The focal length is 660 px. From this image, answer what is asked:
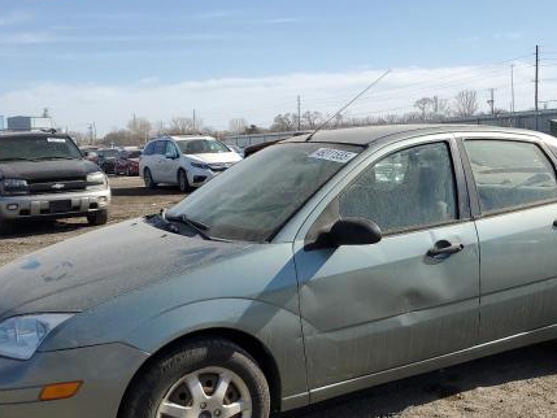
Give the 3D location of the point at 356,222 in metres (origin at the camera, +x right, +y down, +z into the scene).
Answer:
(0.39, 0.07, 3.30)

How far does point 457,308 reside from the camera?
12.2 ft

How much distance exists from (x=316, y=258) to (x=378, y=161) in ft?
2.45

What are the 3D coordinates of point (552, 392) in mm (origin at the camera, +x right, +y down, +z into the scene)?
(1709, 1146, 4052)

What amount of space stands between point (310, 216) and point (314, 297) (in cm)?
43

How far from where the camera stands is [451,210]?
12.6 feet

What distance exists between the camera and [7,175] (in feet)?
36.7

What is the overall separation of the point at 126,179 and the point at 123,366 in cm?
2905

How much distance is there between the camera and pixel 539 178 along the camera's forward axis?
4.29 metres

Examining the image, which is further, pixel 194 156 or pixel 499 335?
pixel 194 156

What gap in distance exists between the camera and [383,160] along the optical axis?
12.3 ft

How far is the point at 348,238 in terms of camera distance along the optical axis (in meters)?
3.27

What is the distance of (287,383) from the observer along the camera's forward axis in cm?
331

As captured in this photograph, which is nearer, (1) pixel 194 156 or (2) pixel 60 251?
(2) pixel 60 251

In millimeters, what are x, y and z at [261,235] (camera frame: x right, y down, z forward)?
(-87, 139, 3455)

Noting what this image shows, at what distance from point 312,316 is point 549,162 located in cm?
213

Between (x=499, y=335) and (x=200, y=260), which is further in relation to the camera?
(x=499, y=335)

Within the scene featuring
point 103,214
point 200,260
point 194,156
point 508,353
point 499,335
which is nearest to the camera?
point 200,260

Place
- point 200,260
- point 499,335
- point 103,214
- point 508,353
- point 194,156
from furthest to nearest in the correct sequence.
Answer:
point 194,156, point 103,214, point 508,353, point 499,335, point 200,260

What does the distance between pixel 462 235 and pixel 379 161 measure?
2.12 ft

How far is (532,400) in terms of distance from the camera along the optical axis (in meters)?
3.95

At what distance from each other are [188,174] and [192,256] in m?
16.4

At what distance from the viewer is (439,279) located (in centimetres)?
366
